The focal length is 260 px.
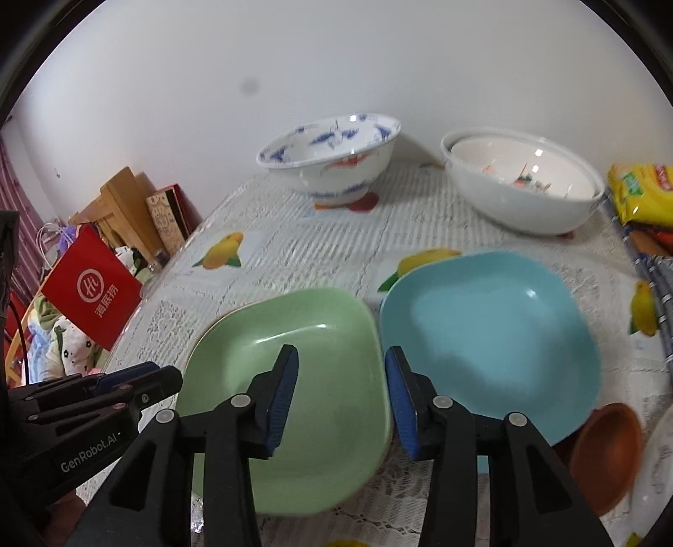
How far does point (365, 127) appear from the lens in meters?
0.320

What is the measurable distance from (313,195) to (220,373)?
0.210m

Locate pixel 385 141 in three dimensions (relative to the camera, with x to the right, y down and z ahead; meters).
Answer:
(0.043, -0.145, 0.228)

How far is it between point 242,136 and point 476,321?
19.39 inches

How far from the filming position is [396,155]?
0.360 meters

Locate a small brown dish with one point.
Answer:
[605,450]

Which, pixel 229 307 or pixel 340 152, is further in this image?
pixel 340 152

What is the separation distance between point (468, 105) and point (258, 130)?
0.357 m

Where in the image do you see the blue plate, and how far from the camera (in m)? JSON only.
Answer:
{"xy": [493, 337], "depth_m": 0.155}

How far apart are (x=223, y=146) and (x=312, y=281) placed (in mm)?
417

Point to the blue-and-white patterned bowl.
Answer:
[332,156]

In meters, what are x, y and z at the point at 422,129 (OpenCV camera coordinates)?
(0.118, -0.229, 0.315)

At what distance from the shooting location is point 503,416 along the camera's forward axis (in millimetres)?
120

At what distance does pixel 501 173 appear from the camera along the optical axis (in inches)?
10.63

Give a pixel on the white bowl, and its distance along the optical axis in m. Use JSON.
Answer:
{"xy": [521, 189], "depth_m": 0.159}

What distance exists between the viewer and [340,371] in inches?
6.13

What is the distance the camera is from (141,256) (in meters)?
0.790

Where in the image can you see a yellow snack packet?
(643, 193)

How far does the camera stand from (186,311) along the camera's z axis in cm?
24.3

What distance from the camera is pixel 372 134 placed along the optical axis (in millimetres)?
318

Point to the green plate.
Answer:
[302, 378]

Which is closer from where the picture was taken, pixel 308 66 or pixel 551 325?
pixel 551 325

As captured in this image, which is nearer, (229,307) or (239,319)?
(239,319)
